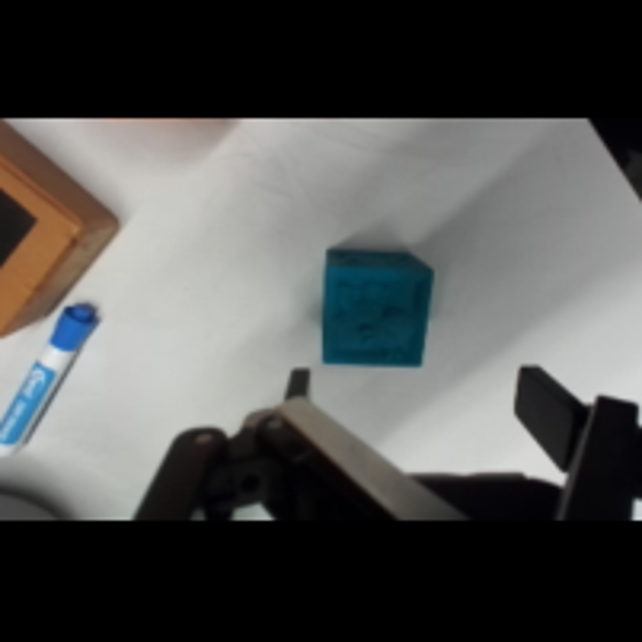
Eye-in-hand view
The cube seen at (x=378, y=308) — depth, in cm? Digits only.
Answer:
19.9
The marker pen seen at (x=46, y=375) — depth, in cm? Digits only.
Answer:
25.1
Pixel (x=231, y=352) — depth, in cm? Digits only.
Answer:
26.2
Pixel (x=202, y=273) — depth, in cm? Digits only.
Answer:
24.5
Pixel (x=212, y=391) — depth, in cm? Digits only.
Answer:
27.0
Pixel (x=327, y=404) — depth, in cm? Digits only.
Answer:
27.4
